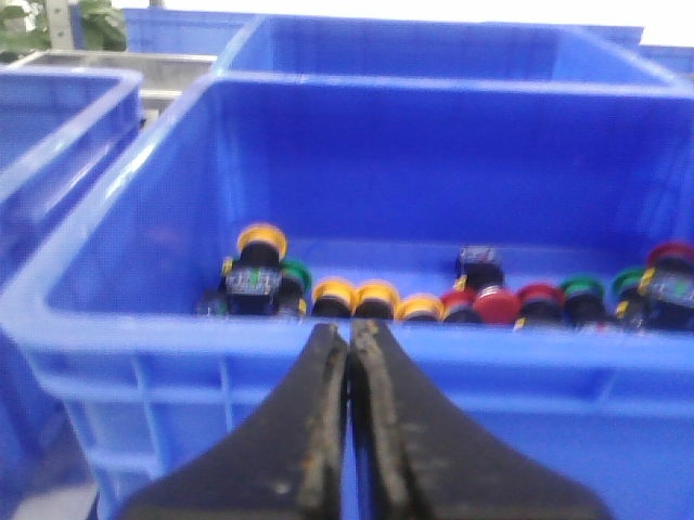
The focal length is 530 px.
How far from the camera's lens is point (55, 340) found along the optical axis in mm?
173

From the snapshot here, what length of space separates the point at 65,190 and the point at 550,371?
273 mm

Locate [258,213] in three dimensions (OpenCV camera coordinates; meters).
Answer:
(-0.084, -0.023, 0.502)

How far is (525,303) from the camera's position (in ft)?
1.36

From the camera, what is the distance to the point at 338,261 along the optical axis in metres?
0.49

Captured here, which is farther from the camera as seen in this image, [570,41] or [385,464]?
[570,41]

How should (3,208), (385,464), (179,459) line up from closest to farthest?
(385,464) < (179,459) < (3,208)

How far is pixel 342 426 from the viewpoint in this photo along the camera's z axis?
9.6cm

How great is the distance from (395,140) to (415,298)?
14.3 centimetres

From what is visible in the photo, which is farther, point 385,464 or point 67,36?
point 67,36

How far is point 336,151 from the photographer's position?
46.9 centimetres

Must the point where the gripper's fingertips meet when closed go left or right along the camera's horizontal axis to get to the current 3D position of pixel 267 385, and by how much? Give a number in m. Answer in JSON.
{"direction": "left", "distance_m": 0.027}

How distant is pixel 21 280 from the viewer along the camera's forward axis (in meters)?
0.20

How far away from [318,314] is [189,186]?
5.08 inches

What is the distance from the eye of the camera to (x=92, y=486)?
0.28 metres

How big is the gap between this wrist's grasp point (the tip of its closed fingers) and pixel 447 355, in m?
0.07

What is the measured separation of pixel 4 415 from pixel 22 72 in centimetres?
30.1

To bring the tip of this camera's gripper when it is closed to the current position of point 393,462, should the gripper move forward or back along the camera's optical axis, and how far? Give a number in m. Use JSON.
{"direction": "back", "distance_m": 0.053}

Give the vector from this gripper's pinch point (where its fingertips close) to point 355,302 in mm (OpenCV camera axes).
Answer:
(6, 17, 293)

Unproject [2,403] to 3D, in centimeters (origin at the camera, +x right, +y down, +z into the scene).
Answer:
(-16.8, 8.1, 26.3)

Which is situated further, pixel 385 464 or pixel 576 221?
pixel 576 221

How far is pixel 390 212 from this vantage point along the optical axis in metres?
0.50

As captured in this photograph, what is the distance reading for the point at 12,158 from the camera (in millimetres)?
470

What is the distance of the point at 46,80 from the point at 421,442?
1.579ft

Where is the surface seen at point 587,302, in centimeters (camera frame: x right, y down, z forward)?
(18.4, 5.0, 41.3)

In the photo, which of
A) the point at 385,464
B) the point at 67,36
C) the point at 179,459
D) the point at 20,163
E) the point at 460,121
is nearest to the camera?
the point at 385,464

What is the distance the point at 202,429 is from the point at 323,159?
1.008ft
